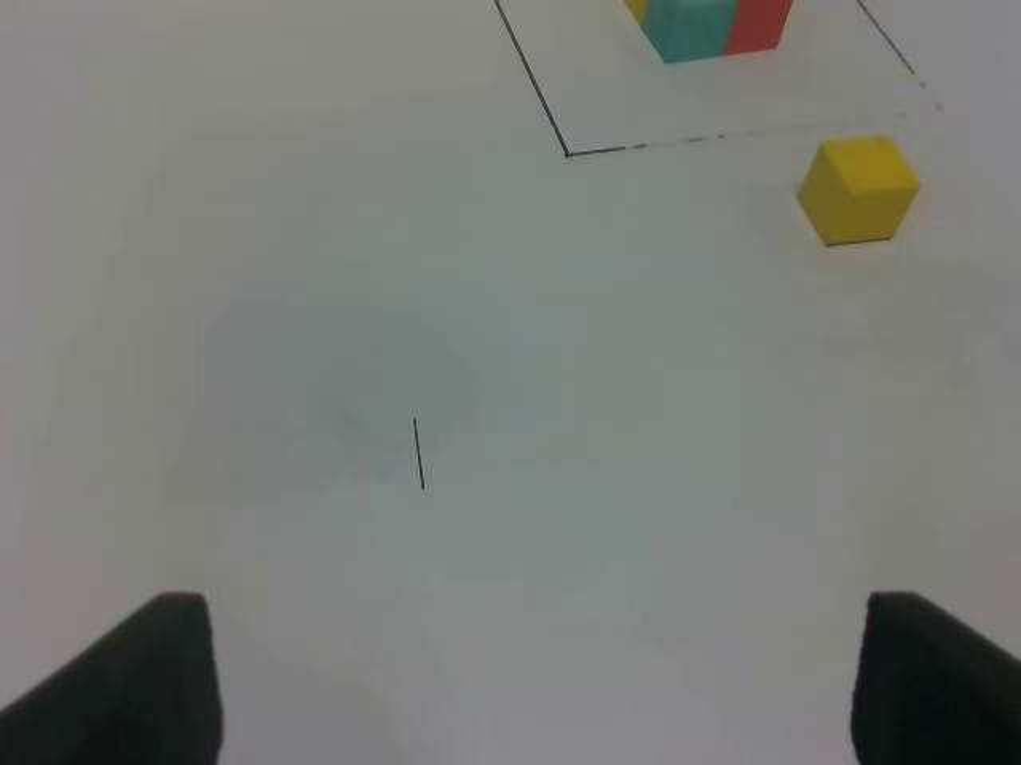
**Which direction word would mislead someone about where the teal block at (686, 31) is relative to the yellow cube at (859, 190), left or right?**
Right

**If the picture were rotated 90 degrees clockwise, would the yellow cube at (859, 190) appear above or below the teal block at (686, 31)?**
Below

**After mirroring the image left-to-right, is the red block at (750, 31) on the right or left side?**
Left

